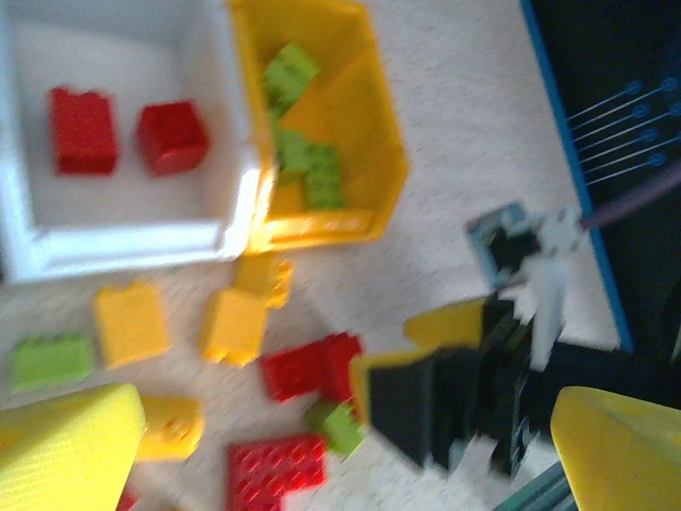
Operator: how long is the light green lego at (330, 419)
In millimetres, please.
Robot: 41 millimetres
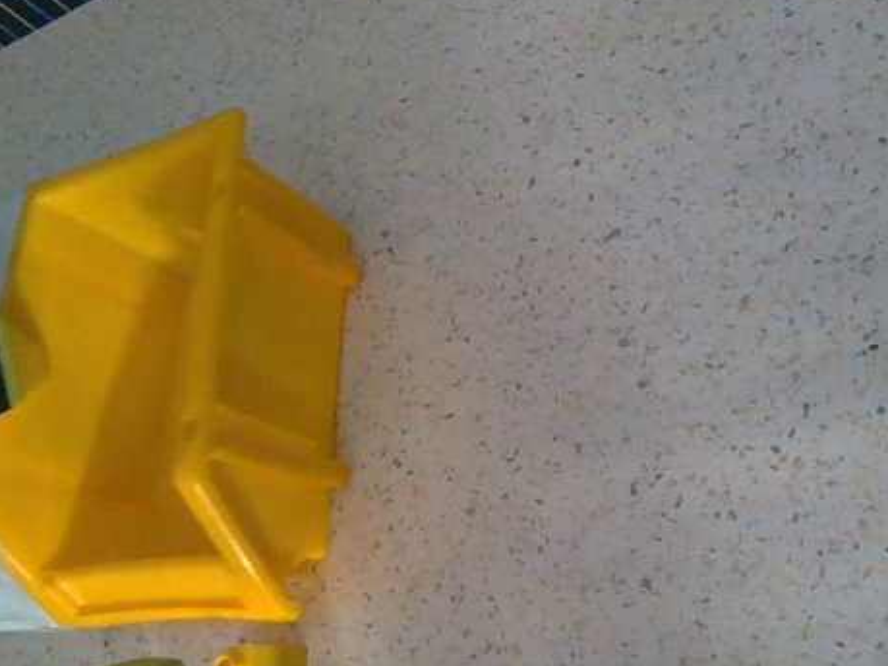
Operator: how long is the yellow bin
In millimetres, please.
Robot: 178 millimetres
